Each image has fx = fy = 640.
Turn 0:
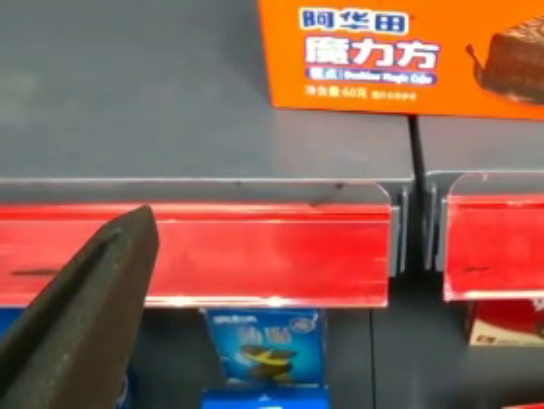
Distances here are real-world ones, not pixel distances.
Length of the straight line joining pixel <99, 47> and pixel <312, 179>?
12.7 centimetres or so.
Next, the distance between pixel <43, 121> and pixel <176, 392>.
The distance is about 40.3 centimetres.
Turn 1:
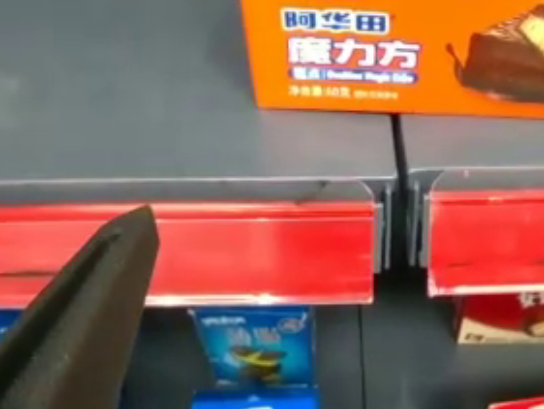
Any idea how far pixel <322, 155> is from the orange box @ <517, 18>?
My estimate is 8.4 centimetres.
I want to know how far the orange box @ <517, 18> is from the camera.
The orange box @ <517, 18> sits about 21.1 centimetres away.
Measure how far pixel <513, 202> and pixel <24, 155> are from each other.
Best guess: 18.4 centimetres.
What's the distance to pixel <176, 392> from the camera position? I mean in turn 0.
It's about 61.1 centimetres away.
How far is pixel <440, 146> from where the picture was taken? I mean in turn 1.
About 23.4 centimetres.
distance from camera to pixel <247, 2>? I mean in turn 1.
22.6 centimetres from the camera.
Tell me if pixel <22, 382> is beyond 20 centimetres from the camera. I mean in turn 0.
no
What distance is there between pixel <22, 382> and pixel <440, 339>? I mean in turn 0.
roughly 56.1 centimetres
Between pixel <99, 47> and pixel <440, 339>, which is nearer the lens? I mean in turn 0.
Pixel <99, 47>, I think.
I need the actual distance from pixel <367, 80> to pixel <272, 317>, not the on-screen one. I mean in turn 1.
Approximately 28.3 centimetres.
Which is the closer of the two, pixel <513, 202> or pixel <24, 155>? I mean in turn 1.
pixel <513, 202>
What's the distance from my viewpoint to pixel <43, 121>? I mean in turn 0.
Somewhere near 26.8 centimetres.
